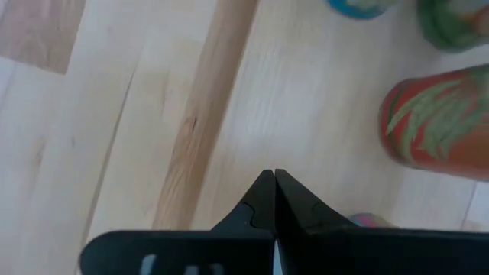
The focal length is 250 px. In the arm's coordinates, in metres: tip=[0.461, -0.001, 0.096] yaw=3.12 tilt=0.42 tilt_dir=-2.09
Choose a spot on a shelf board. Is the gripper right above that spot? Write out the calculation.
Shelf board: at (306, 114)
Going straight down, the gripper lands at: (244, 167)
Gap right in the picture ~ 0.044 m
Gap up in the picture ~ 0.037 m
Picture right, in the arm's axes = (cos(yaw), sin(yaw)) = (cos(3.12), sin(3.12)) = (-1.000, 0.022)
Picture up, in the arm's axes = (-sin(yaw), cos(yaw)) = (-0.022, -1.000)
Move = gap right * picture right + gap up * picture up = 0.044 * (-1.000, 0.022) + 0.037 * (-0.022, -1.000) = (-0.045, -0.036) m
New position = tip + move = (0.461, -0.001) + (-0.045, -0.036) = (0.416, -0.037) m
Length of the move = sqrt((-0.045)**2 + (-0.036)**2) = 0.058 m
Lined up (within 0.02 m)? 0.058 >= 0.02, so no
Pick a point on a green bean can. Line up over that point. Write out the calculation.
Green bean can: at (435, 123)
Going straight down, the gripper lands at: (244, 167)
Gap right in the picture ~ 0.101 m
Gap up in the picture ~ 0.028 m
Picture right, in the arm's axes = (cos(yaw), sin(yaw)) = (cos(3.12), sin(3.12)) = (-1.000, 0.022)
Picture up, in the arm's axes = (-sin(yaw), cos(yaw)) = (-0.022, -1.000)
Move = gap right * picture right + gap up * picture up = 0.101 * (-1.000, 0.022) + 0.028 * (-0.022, -1.000) = (-0.102, -0.026) m
New position = tip + move = (0.461, -0.001) + (-0.102, -0.026) = (0.359, -0.027) m
Length of the move = sqrt((-0.102)**2 + (-0.026)**2) = 0.105 m
Lined up before moving (within 0.02 m)? 0.105 >= 0.02, so no
